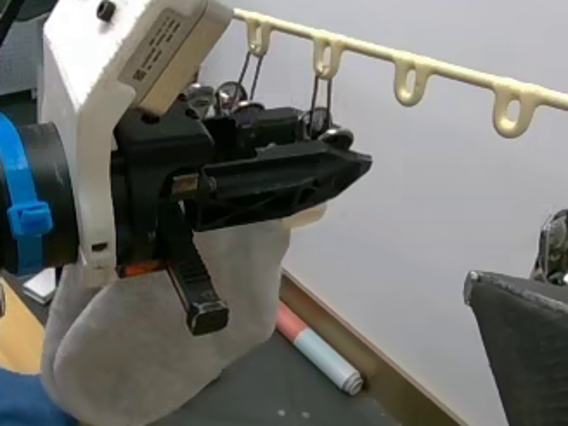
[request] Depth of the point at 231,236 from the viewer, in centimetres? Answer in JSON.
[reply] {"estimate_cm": 27.3}
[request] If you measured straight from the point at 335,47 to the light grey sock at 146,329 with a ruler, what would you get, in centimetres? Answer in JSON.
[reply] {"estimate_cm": 14.4}
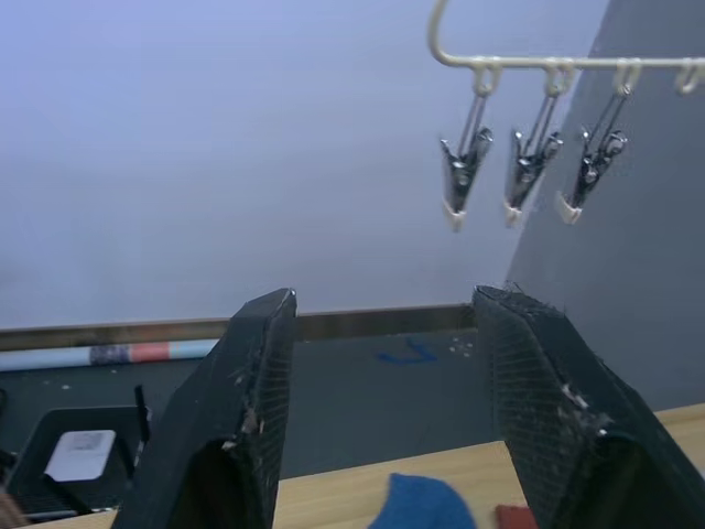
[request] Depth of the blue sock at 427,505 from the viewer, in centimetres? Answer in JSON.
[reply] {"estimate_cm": 27.9}
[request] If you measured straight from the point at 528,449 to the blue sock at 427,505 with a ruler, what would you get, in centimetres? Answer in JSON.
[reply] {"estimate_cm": 24.4}
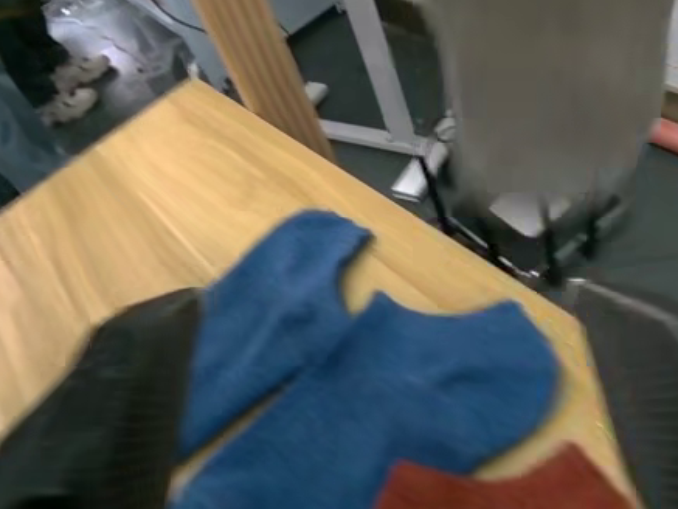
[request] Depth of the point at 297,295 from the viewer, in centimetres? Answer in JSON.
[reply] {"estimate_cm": 30.4}
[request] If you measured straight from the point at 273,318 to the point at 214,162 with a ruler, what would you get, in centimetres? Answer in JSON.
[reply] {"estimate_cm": 15.0}
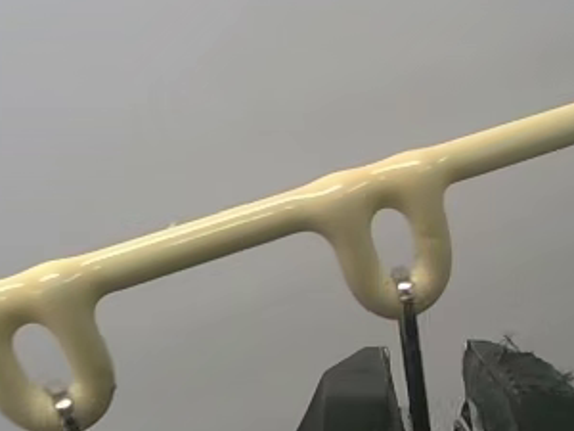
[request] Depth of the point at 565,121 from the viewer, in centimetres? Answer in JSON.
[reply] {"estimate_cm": 10.8}
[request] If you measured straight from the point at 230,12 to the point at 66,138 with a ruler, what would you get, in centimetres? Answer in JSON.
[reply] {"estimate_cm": 20.4}
